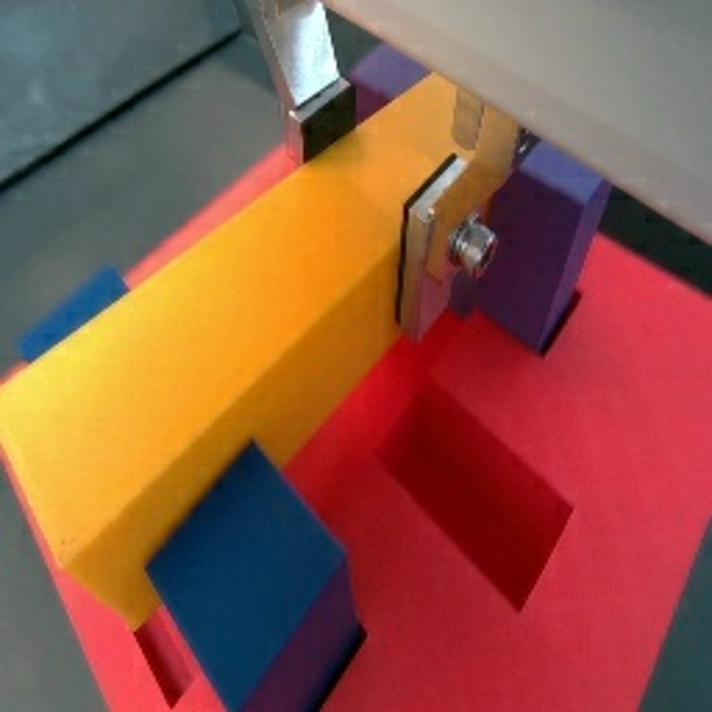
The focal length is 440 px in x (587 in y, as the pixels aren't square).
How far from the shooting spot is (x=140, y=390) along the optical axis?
0.289ft

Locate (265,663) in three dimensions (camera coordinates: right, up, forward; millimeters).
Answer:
(-15, -41, 77)

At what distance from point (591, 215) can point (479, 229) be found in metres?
0.057

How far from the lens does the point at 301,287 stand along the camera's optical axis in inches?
4.11

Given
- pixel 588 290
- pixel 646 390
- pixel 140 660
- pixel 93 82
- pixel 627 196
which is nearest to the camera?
pixel 140 660

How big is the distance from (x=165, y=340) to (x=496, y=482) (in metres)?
0.131

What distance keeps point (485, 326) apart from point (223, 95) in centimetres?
31.1

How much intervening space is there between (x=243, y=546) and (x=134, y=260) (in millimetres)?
253

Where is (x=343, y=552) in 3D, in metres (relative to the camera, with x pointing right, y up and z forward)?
(-0.001, -0.029, 0.085)

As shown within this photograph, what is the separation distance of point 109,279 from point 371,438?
99mm

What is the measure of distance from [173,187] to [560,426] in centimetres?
29.3

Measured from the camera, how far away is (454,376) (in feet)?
0.555

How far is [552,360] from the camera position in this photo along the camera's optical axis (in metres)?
0.169

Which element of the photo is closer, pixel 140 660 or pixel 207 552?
pixel 207 552

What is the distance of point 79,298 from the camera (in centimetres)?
12.3

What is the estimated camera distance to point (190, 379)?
0.296 ft

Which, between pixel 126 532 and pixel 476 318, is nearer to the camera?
pixel 126 532

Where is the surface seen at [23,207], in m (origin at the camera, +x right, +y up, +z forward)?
(-0.251, 0.086, 0.332)

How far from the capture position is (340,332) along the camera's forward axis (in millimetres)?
110

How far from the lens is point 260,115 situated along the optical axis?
0.363m

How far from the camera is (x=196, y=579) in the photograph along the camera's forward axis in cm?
8.5

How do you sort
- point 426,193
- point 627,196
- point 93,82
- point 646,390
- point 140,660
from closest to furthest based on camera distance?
1. point 426,193
2. point 140,660
3. point 646,390
4. point 627,196
5. point 93,82

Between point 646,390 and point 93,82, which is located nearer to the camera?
point 646,390
